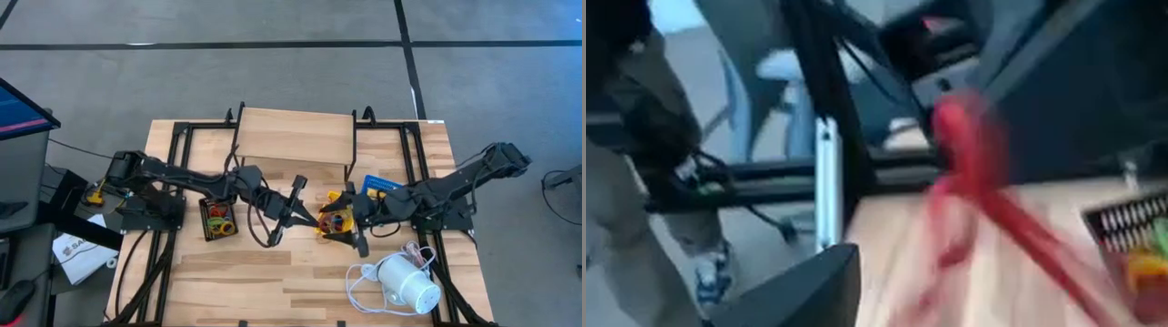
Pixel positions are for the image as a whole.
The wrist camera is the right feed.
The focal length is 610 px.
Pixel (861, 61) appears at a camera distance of 27 in.
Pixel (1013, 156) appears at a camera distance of 4 in.
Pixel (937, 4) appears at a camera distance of 8 in.
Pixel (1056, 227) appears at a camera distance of 24 in.
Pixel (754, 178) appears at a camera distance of 31 in.
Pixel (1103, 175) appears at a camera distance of 26 in.
